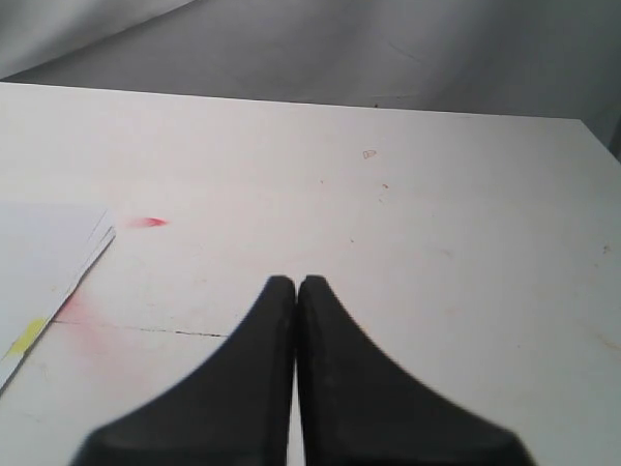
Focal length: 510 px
The axial distance from the jaws to the paper at x=26, y=254 is 256 mm.
For alignment with the paper at x=26, y=254, the direction of travel is left.
